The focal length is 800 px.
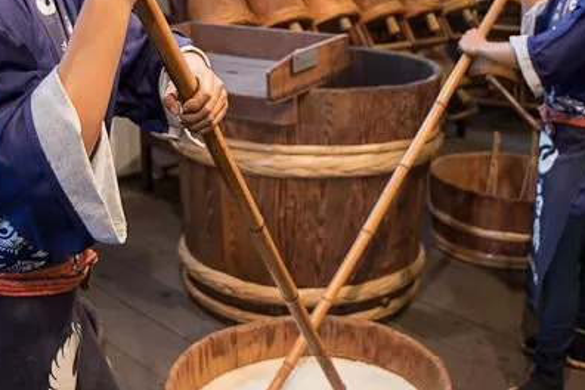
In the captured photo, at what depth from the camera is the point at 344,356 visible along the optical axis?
2423 millimetres

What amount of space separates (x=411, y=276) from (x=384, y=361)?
3.44 ft

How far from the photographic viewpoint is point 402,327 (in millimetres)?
3388

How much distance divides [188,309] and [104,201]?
2.41 meters

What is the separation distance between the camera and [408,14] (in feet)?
17.7

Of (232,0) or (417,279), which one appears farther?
(232,0)

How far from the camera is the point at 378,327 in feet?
7.76

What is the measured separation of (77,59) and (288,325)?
1.48 metres

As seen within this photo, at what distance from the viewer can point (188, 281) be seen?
11.6ft

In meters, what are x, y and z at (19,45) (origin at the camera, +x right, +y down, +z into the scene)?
(-0.39, -0.22, 1.16)

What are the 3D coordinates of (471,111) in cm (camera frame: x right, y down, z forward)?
(141, -66, 627)

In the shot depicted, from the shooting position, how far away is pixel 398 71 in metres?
3.80

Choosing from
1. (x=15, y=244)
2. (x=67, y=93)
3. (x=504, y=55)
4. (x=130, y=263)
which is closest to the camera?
(x=67, y=93)

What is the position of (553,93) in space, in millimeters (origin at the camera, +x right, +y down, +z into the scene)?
(885, -343, 2696)

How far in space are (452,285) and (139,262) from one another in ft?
4.91

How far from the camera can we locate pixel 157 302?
3524mm

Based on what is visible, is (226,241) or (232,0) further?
(232,0)

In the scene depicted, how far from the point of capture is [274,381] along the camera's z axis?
2220 millimetres

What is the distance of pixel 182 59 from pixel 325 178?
1.77 m

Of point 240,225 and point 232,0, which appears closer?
point 240,225

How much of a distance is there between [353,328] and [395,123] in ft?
3.12

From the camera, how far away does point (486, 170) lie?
182 inches

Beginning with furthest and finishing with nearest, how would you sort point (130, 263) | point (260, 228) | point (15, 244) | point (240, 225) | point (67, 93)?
1. point (130, 263)
2. point (240, 225)
3. point (260, 228)
4. point (15, 244)
5. point (67, 93)
